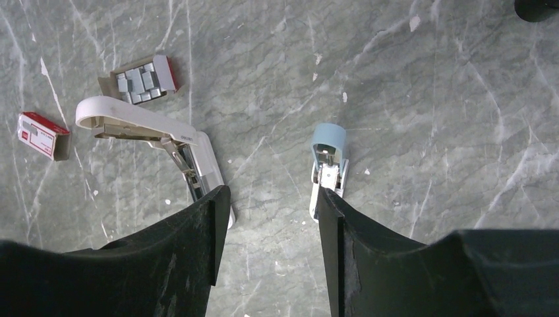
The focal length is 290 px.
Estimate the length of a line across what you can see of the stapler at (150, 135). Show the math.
Physical span ≈ 14.0 cm
Edges: (90, 97), (223, 182)
Apparent span = √((223 - 90)² + (182 - 97)²) = 158 px
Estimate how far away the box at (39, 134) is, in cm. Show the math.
Physical span ≈ 7.5 cm
Edges: (17, 122), (69, 150)
Apparent span = √((69 - 17)² + (150 - 122)²) = 59 px
Depth = focal length · physical span / apparent span = 290 · 7.5 / 59 = 36.9 cm
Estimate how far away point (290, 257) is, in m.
0.292
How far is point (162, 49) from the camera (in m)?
0.293
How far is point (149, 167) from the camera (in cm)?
32.7
